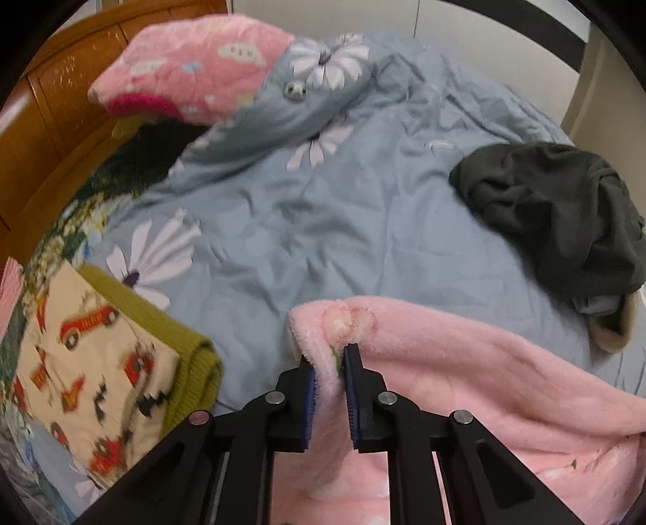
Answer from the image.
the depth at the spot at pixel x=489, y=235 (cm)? It's roughly 25.8 cm from the lens.
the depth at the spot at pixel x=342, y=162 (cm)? It's roughly 25.4 cm from the lens.
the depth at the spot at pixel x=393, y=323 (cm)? It's roughly 12.5 cm from the lens.
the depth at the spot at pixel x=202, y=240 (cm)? It's roughly 26.4 cm from the lens.
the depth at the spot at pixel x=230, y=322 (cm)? It's roughly 22.9 cm from the lens.
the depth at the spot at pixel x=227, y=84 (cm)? It's roughly 25.0 cm from the lens.
